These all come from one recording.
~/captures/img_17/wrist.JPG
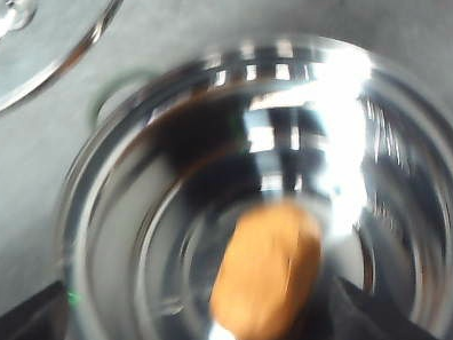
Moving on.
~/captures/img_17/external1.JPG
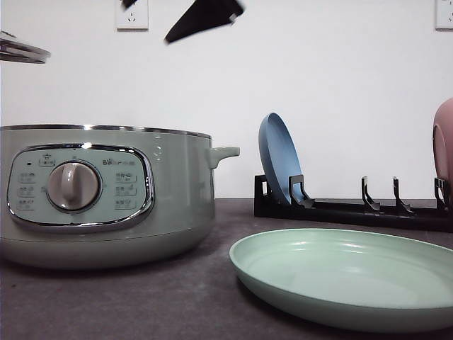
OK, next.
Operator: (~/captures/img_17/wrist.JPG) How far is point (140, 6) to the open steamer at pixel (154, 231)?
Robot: Estimated: 11.8 inches.
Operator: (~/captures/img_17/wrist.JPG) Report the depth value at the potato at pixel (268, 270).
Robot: The camera is 11.7 inches from the potato at pixel (268, 270).
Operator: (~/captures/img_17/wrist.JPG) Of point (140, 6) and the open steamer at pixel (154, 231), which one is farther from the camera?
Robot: Point (140, 6), it's more distant.
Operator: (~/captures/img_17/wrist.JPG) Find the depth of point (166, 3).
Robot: Point (166, 3) sits about 22.3 inches away.
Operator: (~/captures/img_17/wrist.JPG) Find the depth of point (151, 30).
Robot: Somewhere near 21.7 inches.
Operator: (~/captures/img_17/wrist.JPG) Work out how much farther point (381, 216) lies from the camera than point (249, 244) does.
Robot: Point (381, 216) is 1.8 inches farther back.
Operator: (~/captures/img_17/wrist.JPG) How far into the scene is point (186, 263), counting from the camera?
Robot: Approximately 15.0 inches.
